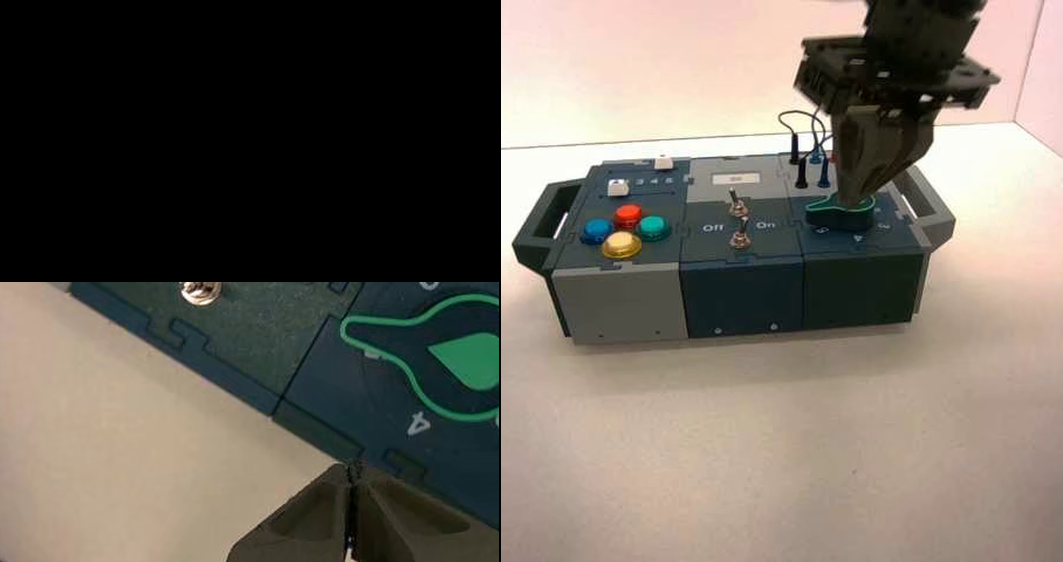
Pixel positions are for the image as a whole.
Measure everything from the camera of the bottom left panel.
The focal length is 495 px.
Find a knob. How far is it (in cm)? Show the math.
Location: (467, 358)
Endpoints: (432, 306), (453, 420)
Size in pixels = √((453 - 432)² + (420 - 306)²) = 116 px
Real size ≈ 3.9 cm
Depth = focal length × real size / size in pixels = 495 × 3.9 / 116 = 16.6 cm
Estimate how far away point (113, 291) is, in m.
0.200
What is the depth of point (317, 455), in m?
0.288
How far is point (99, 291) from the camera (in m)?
0.201
